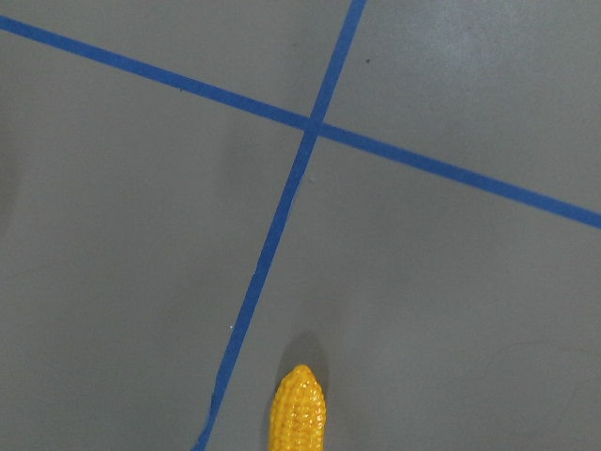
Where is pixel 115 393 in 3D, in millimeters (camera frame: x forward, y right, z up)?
(330, -141, -129)

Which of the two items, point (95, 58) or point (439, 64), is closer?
point (439, 64)

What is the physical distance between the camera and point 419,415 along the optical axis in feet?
1.021

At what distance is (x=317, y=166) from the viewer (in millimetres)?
315

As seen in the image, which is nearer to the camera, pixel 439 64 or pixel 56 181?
pixel 439 64

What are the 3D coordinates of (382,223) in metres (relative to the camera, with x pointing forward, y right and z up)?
(0.312, 0.059, 0.001)

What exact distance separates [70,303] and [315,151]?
22.0 cm

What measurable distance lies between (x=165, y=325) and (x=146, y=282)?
35 mm

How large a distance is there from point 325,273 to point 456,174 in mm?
117

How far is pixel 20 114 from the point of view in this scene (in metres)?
0.333

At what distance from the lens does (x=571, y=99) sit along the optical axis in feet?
0.984

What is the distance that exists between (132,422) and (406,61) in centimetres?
33.6

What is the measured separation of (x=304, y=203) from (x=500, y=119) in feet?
0.490

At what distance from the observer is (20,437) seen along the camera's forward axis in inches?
13.24

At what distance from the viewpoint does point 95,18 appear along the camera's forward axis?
327 millimetres

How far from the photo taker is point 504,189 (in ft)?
0.998

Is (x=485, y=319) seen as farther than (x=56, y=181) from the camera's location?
No

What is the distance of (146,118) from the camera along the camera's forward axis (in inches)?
12.78

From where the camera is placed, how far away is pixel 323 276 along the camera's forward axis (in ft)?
1.035

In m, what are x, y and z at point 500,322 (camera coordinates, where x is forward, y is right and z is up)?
(0.306, 0.141, -0.070)

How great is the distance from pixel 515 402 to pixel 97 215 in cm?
33.5
